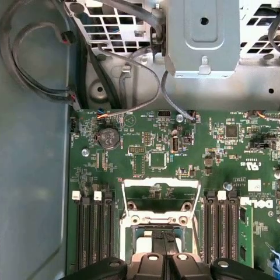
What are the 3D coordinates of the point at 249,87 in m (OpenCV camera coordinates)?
(0.119, -0.057, 0.244)

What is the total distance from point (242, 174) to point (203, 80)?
0.107 meters

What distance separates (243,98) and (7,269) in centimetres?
25.0

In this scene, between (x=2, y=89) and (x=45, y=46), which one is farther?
(x=45, y=46)

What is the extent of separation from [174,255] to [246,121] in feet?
0.547

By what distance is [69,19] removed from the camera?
0.213 metres

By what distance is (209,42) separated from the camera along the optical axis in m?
0.152

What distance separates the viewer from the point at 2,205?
134 mm

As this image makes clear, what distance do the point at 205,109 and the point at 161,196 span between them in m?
0.098

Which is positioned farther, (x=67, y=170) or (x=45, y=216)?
(x=67, y=170)

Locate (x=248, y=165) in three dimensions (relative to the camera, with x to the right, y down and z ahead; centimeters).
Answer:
(10.8, 2.6, 22.5)

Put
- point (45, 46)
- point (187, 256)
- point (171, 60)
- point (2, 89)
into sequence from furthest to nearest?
point (45, 46)
point (171, 60)
point (2, 89)
point (187, 256)

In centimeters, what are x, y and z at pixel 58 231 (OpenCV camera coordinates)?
(-7.6, 8.6, 21.6)

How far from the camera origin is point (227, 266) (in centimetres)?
9.4

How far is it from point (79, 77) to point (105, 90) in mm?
33

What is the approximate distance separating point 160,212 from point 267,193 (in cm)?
10.8

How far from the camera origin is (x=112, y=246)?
22.4 cm

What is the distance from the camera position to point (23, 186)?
0.156 metres

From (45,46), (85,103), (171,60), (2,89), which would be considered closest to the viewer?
(2,89)

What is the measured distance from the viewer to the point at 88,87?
0.845ft

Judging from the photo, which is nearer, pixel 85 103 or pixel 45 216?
pixel 45 216

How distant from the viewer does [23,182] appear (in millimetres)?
156

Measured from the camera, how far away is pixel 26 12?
0.501ft
